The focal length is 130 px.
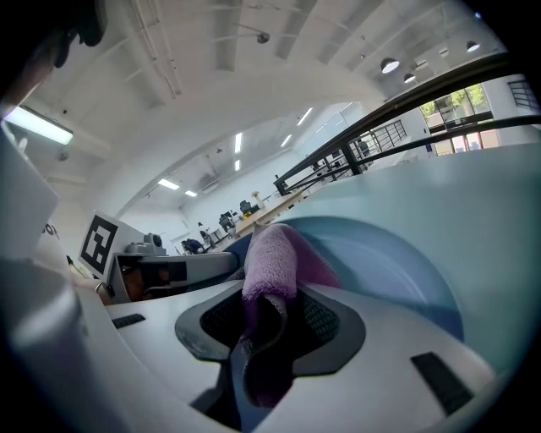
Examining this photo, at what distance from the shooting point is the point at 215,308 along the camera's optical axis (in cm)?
6.3

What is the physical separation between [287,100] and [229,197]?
4.595m

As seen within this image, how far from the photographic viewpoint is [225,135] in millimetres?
1897

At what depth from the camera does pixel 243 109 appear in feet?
6.271

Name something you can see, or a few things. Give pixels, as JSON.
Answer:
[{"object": "blue plate", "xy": [398, 271]}]

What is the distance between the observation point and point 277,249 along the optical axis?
101 millimetres

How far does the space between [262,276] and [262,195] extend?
19.591ft

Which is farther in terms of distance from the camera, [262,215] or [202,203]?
[202,203]

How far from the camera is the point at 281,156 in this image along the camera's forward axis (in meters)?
6.080

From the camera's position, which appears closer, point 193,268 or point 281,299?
point 281,299

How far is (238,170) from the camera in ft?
19.236

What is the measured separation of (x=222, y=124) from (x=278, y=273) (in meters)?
2.534

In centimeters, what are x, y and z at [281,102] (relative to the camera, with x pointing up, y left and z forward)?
(240.2, -20.2, 212.9)

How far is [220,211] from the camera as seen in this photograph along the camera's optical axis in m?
5.732

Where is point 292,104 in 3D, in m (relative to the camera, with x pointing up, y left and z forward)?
(2.461, -0.468, 2.214)

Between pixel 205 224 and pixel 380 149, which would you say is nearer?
pixel 380 149

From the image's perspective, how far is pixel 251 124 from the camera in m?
1.998

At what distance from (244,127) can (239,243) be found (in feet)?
8.157
